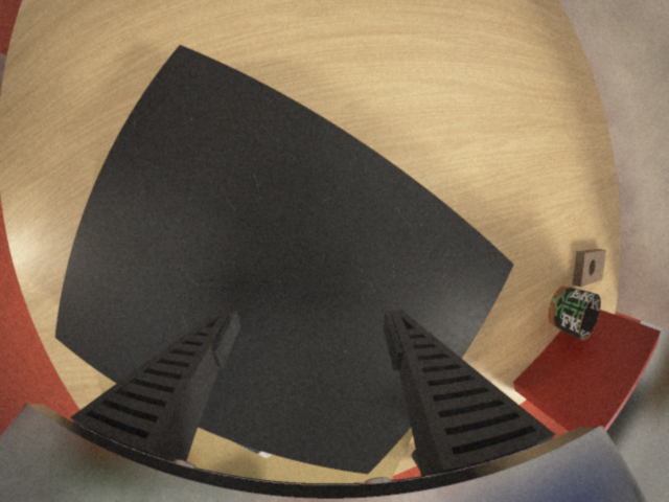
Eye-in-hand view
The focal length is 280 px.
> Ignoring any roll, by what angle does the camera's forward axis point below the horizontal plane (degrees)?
76 deg.
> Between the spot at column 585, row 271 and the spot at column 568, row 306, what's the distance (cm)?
7 centimetres.
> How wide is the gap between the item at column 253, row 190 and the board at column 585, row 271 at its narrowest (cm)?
16 centimetres.
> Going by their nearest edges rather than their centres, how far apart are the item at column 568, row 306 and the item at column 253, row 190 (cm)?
12 centimetres.
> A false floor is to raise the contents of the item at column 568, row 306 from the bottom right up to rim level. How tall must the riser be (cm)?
4 centimetres.
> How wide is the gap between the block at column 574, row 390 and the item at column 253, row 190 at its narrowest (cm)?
14 centimetres.
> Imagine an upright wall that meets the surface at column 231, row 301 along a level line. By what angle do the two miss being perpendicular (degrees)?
0 deg.
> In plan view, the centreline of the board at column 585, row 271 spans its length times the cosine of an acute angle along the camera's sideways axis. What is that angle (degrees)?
1 deg.
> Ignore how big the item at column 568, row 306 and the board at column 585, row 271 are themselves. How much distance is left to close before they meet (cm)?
1 centimetre.
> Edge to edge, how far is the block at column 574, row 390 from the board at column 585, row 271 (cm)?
3 centimetres.
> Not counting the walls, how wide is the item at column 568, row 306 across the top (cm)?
5 centimetres.
